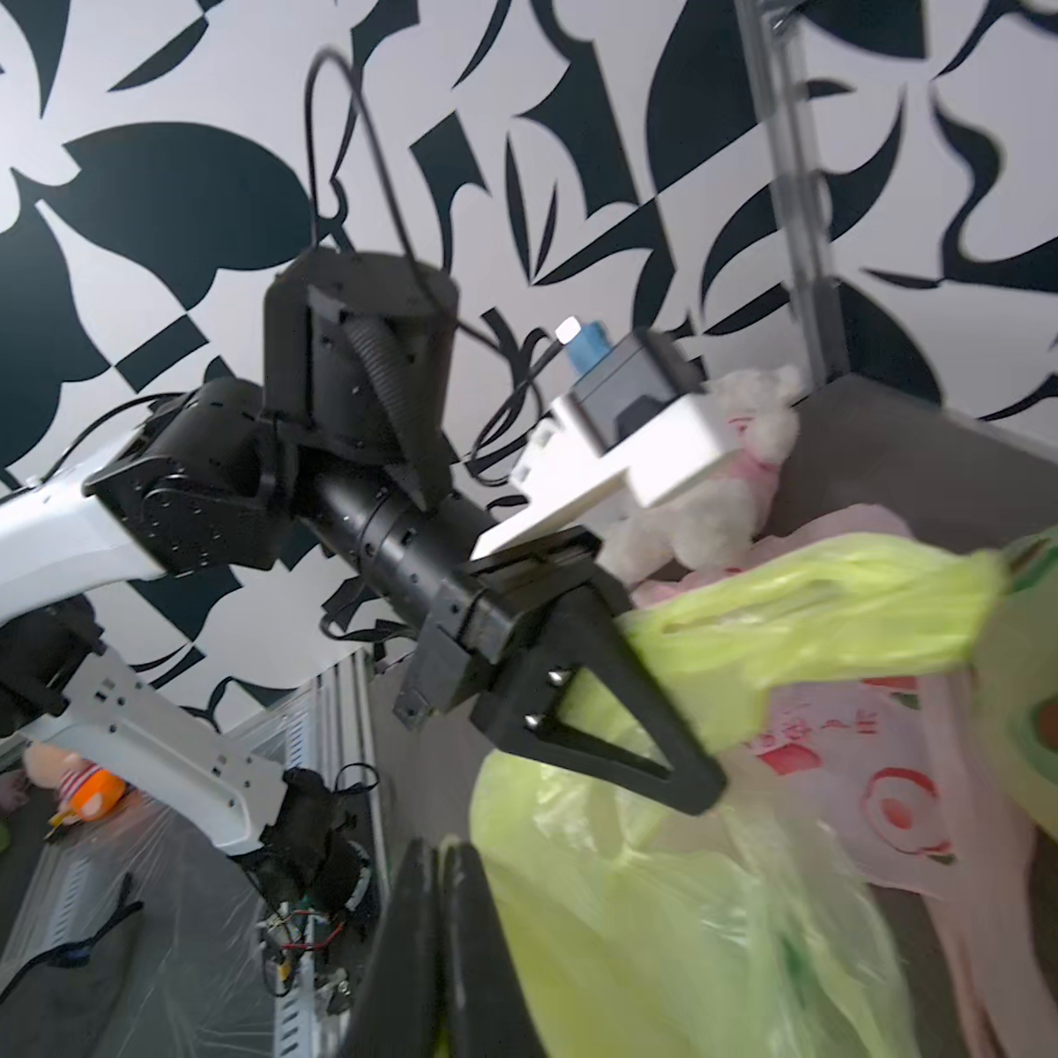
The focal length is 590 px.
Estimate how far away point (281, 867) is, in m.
0.498
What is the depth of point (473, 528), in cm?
23.9
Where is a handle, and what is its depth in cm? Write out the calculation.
Location: (836, 613)
Edges: (663, 687), (995, 562)
Size in the image = sqrt((995 - 663)^2 + (687 - 562)^2) = 355 px
True size: about 9.2 cm
Depth = focal length * true size / size in the image = 590 * 9.2 / 355 = 15.3 cm
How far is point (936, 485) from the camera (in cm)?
57.0
